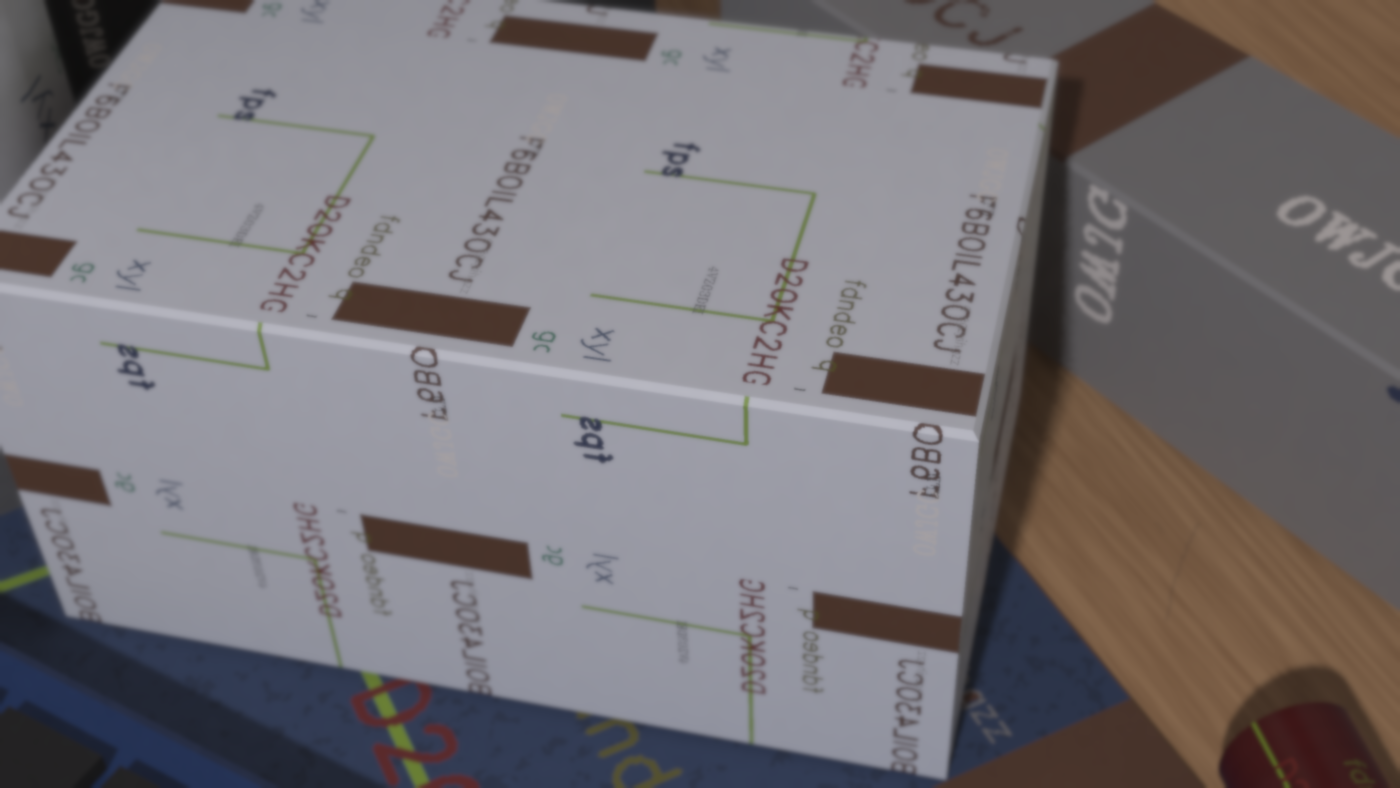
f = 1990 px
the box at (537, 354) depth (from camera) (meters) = 0.229
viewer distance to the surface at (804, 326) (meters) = 0.231
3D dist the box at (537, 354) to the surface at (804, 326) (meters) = 0.031
